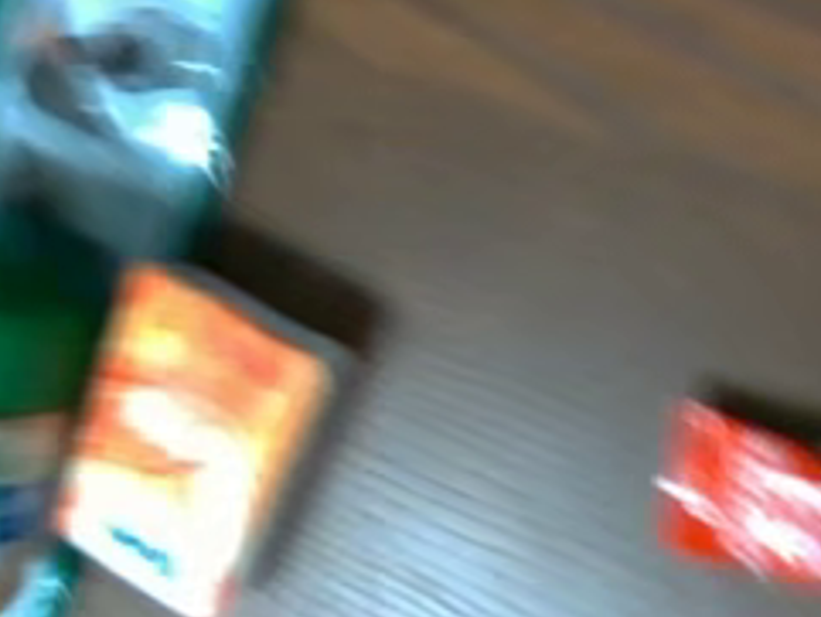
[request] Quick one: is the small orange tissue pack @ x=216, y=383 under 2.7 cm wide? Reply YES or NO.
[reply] NO.
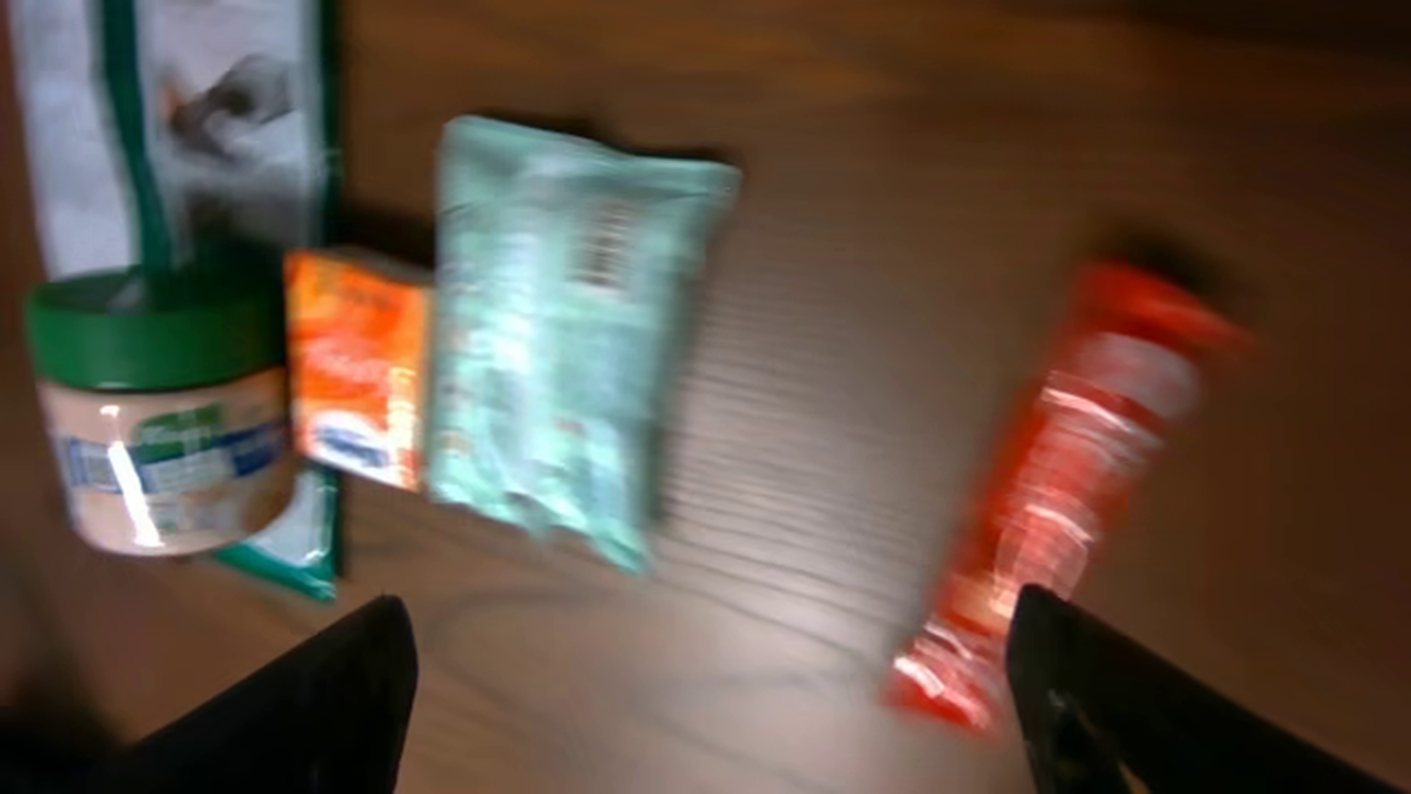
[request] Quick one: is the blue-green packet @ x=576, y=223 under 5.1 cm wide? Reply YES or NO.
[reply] NO.
